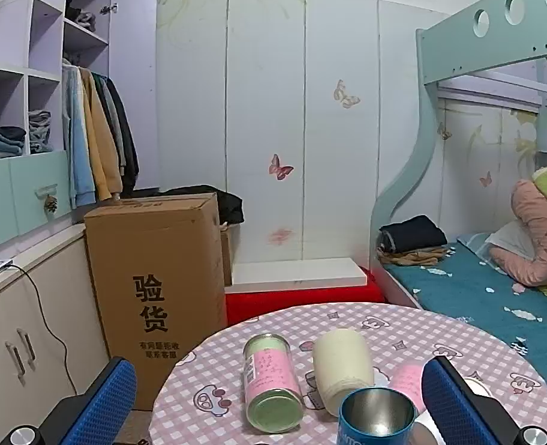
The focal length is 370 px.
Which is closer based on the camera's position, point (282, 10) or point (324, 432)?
point (324, 432)

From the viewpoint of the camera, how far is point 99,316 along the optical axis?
48.94 inches

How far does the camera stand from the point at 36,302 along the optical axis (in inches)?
33.58

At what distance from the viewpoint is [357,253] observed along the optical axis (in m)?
1.997

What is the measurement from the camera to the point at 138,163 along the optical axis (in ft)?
5.726

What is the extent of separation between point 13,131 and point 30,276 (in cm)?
46.6

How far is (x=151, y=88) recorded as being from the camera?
1.693 meters

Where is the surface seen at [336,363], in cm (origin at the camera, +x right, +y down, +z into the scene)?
(7.7, 16.9, 41.9)

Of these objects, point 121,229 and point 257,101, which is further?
point 257,101

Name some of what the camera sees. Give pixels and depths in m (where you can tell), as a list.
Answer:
- white paper cup [428, 435]
- pink-and-green can [270, 381]: 0.388 m
- cream cup [342, 368]: 0.408 m
- large cardboard box [157, 284]: 1.212 m

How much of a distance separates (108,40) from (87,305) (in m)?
1.311

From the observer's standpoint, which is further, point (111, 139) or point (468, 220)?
point (468, 220)

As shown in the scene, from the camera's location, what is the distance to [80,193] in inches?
49.28

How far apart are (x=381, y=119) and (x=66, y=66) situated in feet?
5.007

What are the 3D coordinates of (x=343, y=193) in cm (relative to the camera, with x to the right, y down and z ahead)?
(36.8, -15.5, 192.4)

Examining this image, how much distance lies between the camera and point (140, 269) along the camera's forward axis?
1.196m

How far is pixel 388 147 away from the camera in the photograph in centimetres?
188.1

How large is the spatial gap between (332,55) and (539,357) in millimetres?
1643
